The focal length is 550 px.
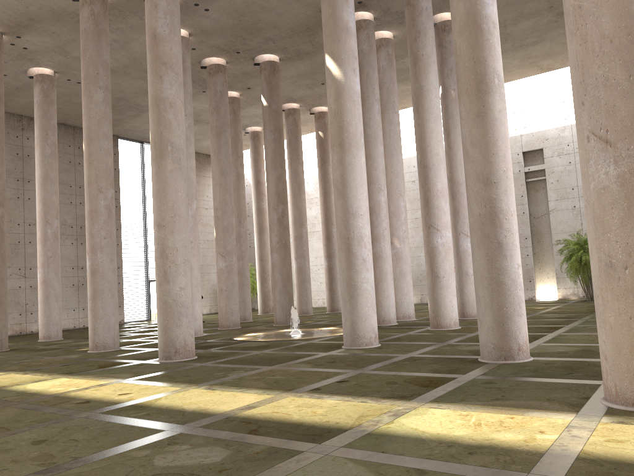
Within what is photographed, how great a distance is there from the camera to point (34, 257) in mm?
26369

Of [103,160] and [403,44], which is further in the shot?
[403,44]

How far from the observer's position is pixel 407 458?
452 cm

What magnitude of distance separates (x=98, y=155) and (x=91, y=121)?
102cm

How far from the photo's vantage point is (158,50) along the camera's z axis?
1249 centimetres

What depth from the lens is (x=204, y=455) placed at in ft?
16.2

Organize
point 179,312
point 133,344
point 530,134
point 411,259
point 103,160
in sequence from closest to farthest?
point 179,312 → point 103,160 → point 133,344 → point 530,134 → point 411,259

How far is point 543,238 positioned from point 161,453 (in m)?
25.2

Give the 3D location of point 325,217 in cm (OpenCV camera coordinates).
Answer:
(42, -102, 2784)

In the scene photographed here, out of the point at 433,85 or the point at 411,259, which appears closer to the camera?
the point at 433,85

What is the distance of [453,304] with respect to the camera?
15.2m

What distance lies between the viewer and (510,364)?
880 cm

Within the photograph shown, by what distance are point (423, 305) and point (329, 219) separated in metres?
6.89

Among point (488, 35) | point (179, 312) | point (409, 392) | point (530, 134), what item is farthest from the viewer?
point (530, 134)

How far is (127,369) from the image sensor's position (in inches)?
440

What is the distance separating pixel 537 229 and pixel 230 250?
1542cm

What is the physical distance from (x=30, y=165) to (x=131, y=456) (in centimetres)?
2540

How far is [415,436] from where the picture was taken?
16.8 feet

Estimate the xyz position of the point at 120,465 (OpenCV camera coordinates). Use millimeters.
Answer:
(-1722, 1993, 4810)

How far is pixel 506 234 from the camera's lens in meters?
9.12

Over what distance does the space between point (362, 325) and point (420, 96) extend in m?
7.22

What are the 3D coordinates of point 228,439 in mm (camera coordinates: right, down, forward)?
(-875, 1992, 5444)

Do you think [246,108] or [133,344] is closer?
[133,344]
